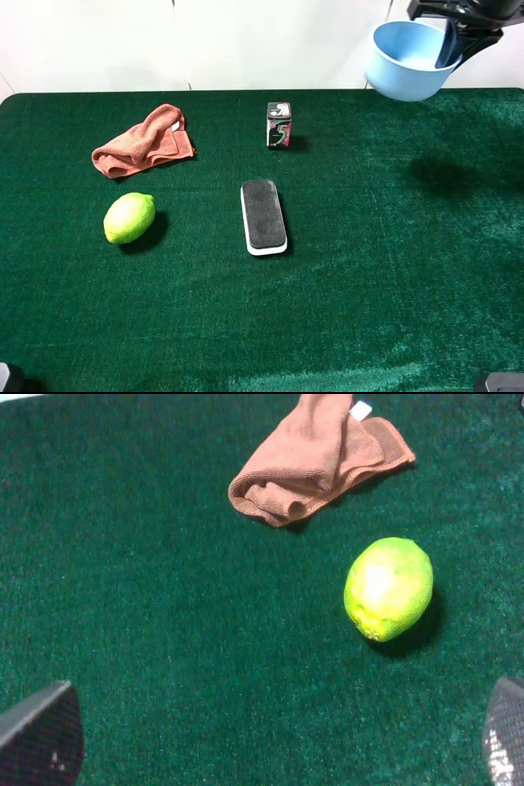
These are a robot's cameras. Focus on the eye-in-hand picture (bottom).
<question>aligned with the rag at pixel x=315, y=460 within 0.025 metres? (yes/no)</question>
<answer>no</answer>
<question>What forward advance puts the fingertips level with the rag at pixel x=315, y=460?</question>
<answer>roughly 13 inches</answer>
